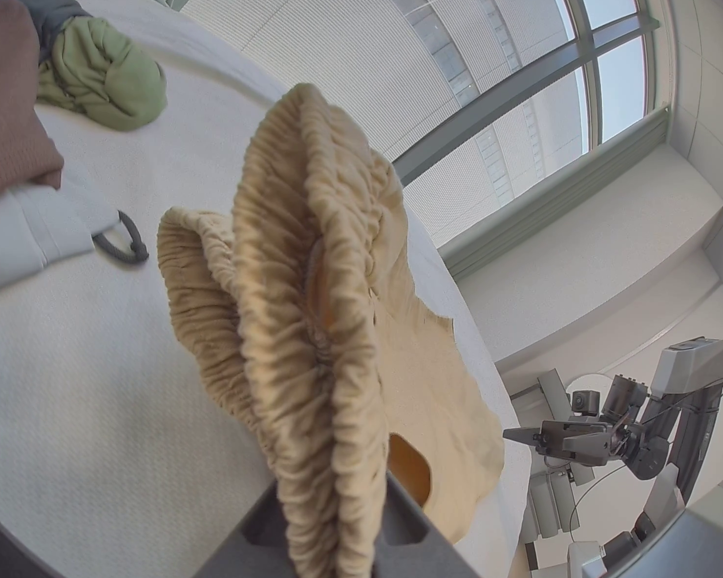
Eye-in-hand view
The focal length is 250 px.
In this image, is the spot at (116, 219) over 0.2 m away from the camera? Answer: No
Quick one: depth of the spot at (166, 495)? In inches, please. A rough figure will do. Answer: 2 in
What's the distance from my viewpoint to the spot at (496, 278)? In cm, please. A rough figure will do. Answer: 196 cm
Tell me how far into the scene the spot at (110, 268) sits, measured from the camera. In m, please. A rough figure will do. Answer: 0.08 m
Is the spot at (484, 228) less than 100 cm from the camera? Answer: No
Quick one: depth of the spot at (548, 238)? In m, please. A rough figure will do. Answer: 1.80 m
